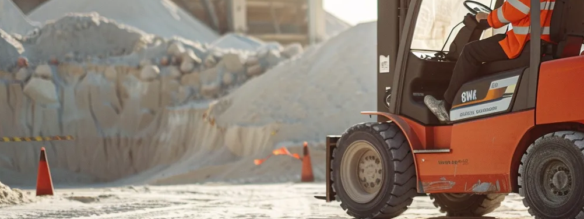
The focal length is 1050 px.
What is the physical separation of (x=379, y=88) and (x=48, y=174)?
5.59 m

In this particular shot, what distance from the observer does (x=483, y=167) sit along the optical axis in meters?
7.40

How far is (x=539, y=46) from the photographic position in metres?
6.84

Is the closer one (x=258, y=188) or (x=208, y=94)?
(x=258, y=188)

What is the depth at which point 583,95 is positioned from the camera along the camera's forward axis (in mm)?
6699

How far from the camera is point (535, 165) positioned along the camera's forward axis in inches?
274

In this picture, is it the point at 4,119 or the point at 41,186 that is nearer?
the point at 41,186

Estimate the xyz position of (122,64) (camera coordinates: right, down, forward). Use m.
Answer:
(-3.96, -1.05, 24.83)

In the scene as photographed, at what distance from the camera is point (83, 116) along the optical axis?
24445 mm

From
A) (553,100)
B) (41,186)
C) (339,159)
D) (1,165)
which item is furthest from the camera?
(1,165)

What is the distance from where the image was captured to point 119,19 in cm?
3518

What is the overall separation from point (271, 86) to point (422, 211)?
11.8 meters

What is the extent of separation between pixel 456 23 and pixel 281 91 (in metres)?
12.8

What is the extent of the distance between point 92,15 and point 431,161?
20558 millimetres

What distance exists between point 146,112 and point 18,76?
3.03 m

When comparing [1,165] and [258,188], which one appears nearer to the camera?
[258,188]

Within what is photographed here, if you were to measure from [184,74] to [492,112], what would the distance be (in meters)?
17.6

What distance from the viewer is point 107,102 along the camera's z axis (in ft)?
80.8

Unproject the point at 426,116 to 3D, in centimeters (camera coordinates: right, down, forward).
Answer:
(101, 6, 787)

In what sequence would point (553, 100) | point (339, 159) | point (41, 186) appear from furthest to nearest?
point (41, 186) → point (339, 159) → point (553, 100)

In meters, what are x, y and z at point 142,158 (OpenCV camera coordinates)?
(-3.37, 1.10, 24.07)

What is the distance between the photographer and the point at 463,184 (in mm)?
7552

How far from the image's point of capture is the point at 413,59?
7984 mm
